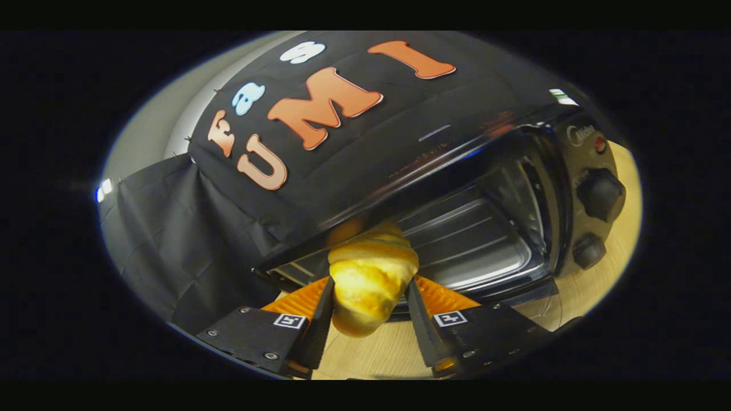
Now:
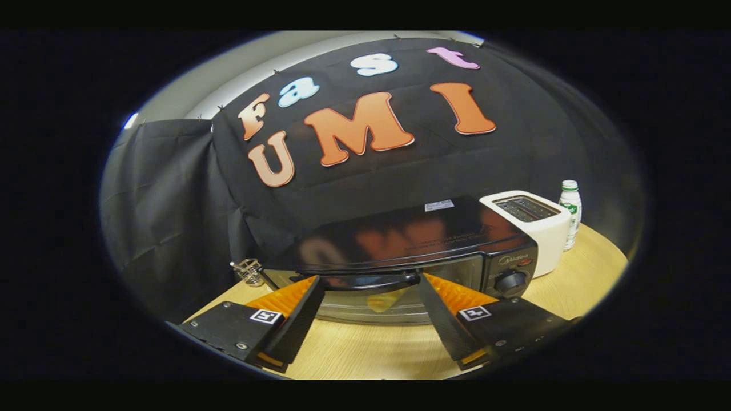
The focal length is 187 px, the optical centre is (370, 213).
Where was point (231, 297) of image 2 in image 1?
hidden
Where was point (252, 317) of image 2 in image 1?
on the gripper
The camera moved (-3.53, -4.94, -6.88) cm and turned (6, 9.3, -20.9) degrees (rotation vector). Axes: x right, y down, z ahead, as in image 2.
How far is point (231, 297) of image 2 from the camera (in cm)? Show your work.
Same point in image 1: hidden, so can't triangulate
Estimated depth: about 43.3 cm
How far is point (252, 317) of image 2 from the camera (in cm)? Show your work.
Same point in image 1: it moves with the camera, so can't triangulate
Estimated depth: about 6.6 cm
